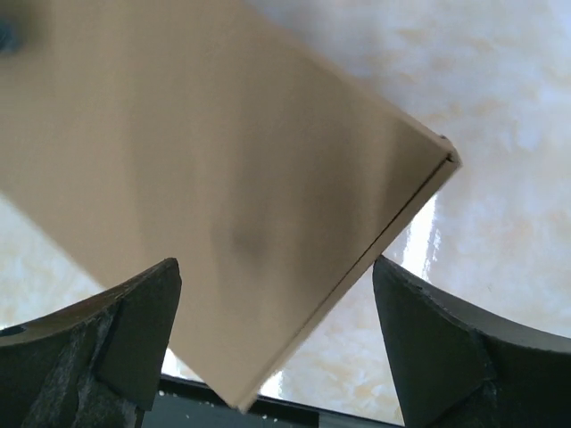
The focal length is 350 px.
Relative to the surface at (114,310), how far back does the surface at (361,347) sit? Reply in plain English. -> The distance from the camera to the surface at (361,347) exceeds that to the surface at (114,310) by 19.5 cm.
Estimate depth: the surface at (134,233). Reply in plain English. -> The camera sees the surface at (134,233) at a depth of 20.9 cm.
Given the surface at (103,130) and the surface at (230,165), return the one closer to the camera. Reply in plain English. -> Of the two, the surface at (103,130) and the surface at (230,165), the one nearest the camera is the surface at (230,165).
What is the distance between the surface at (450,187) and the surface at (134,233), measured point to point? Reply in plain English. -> The direct distance between the surface at (450,187) and the surface at (134,233) works out to 21.1 cm.
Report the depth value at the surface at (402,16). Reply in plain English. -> The camera sees the surface at (402,16) at a depth of 22.5 cm.
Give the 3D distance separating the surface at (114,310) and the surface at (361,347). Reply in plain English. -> The actual distance between the surface at (114,310) and the surface at (361,347) is close to 23.7 cm.
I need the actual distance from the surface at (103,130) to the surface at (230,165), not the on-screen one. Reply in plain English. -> The 3D distance between the surface at (103,130) and the surface at (230,165) comes to 8.7 cm.
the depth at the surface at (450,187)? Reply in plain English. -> The surface at (450,187) has a depth from the camera of 24.3 cm.
